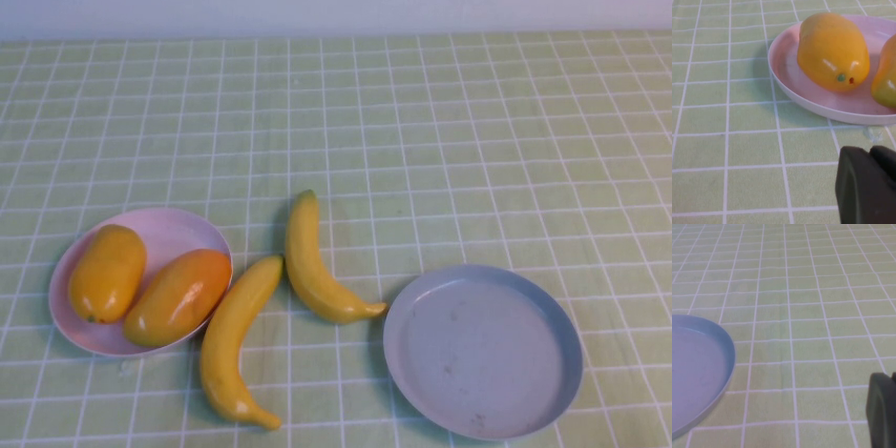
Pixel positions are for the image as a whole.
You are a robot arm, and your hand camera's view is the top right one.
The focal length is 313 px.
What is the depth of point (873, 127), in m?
0.29
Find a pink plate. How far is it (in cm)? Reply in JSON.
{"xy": [787, 74], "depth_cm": 35.5}
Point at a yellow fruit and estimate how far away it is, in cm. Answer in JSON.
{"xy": [833, 50], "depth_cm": 29.0}
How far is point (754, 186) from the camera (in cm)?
25.3
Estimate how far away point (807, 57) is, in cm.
30.5
